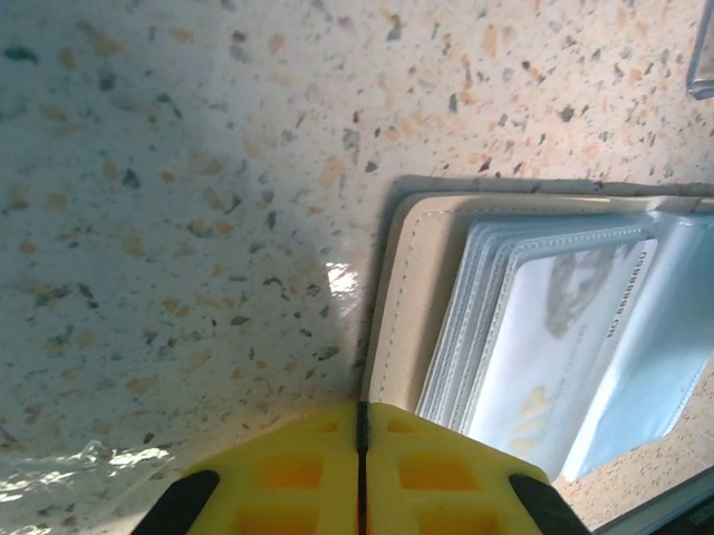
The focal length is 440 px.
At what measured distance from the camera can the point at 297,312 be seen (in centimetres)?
8.0

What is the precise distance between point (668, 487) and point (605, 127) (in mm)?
268

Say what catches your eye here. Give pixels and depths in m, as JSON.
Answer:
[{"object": "pale printed card", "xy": [569, 334], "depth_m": 0.104}]

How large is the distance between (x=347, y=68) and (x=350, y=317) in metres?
0.045

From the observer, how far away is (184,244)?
0.213 ft

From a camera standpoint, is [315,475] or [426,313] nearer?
[315,475]

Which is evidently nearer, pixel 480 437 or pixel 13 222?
pixel 13 222

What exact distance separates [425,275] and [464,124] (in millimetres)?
29

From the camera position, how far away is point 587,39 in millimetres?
85

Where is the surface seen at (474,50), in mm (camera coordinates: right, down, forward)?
(20, -37, 74)

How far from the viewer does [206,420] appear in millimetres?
80

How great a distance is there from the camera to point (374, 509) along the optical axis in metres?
0.054

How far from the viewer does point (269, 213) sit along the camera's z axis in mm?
69

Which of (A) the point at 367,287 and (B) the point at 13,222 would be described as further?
(A) the point at 367,287

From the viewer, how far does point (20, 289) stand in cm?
5.7

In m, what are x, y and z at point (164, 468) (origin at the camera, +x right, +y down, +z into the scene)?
(-0.036, 0.038, 0.080)

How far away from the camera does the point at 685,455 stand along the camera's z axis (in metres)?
0.247

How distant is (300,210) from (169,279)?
0.076 feet
